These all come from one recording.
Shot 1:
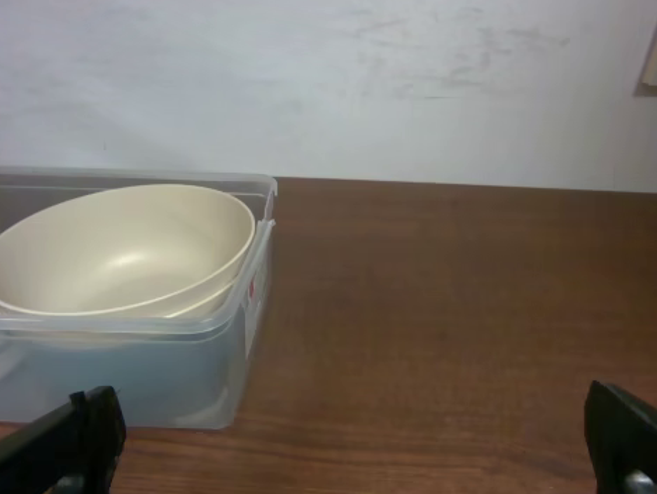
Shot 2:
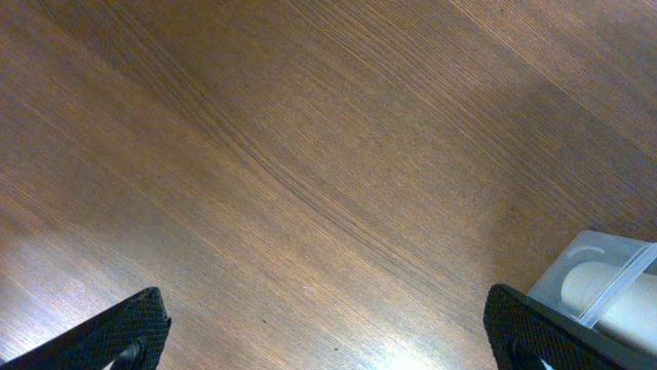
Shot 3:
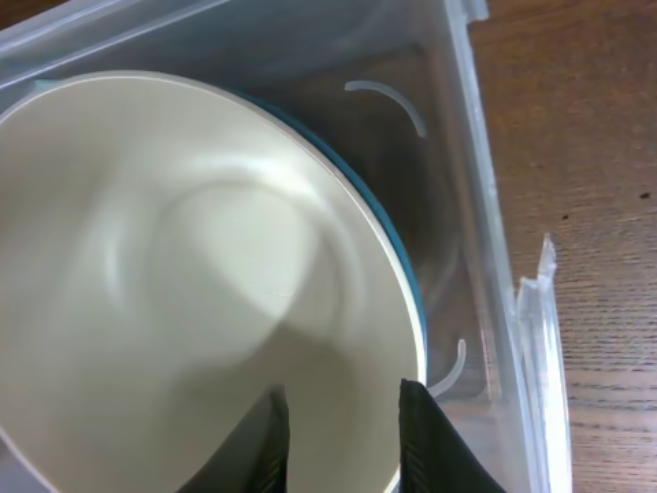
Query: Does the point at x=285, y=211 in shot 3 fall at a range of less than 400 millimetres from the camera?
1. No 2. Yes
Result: 2.
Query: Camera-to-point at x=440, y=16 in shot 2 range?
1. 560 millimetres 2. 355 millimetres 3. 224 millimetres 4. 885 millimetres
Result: 2.
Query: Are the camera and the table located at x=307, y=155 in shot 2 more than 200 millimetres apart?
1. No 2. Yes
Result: 2.
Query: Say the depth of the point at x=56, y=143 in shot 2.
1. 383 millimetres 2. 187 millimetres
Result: 1.
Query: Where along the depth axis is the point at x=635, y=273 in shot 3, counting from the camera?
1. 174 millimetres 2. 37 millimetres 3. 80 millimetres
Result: 1.
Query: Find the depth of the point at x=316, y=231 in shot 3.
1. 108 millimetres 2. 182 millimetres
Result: 2.
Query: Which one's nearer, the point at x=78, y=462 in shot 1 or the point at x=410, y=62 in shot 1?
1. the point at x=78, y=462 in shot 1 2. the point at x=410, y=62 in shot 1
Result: 1.
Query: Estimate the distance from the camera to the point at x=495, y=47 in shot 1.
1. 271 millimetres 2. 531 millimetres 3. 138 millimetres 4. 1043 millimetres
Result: 2.
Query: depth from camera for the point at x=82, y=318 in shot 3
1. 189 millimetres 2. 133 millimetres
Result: 1.
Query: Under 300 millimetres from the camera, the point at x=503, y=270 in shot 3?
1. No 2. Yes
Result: 2.
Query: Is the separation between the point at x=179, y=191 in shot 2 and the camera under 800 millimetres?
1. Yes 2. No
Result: 1.
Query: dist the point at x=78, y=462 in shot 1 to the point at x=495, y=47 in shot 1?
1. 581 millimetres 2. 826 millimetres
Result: 1.
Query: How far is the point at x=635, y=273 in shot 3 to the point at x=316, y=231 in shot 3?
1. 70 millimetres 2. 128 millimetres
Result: 2.
